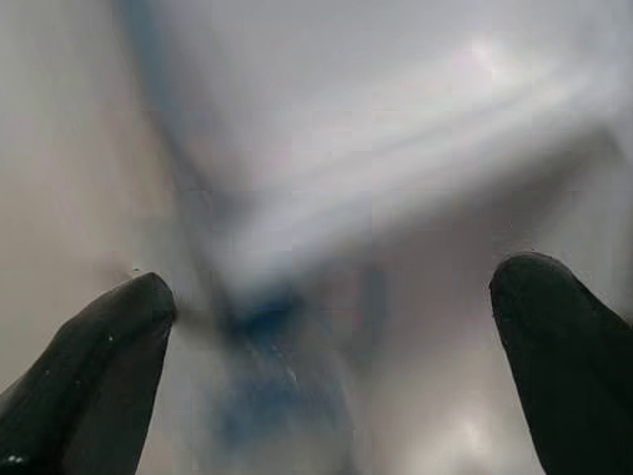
- closer: point x=616, y=397 or point x=456, y=459: point x=616, y=397
- Euclidean point x=586, y=374–point x=119, y=388: 66 mm
- point x=119, y=388 observed depth: 72 mm
- viewer distance to point x=86, y=362: 67 mm
